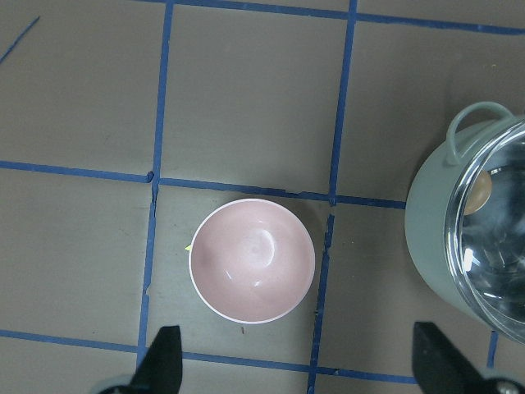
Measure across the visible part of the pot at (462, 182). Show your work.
True size ≈ 21.4 cm
Edge pixels: (465, 108), (465, 311)
Apparent size = 311 - 108 = 203 px
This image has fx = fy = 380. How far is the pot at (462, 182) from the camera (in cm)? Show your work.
Depth = focal length · true size / apparent size = 380 · 21.4 / 203 = 40.1 cm
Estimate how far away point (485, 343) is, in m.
0.513
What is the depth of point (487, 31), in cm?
48.8
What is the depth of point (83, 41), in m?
0.502
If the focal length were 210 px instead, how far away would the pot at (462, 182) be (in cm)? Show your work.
Depth = focal length · true size / apparent size = 210 · 21.4 / 203 = 22.1 cm
